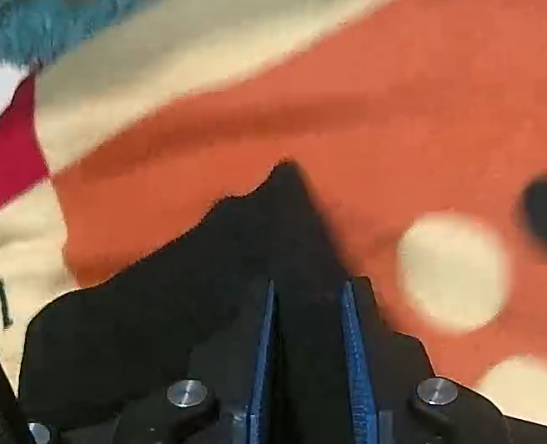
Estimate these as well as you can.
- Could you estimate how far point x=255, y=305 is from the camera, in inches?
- 4.3 in
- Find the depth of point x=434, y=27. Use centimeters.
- 17.1 cm
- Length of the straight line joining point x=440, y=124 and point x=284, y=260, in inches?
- 2.6 in
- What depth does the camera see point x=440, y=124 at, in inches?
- 6.1 in
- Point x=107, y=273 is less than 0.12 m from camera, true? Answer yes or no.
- No
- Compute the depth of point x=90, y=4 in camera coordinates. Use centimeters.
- 20.8 cm
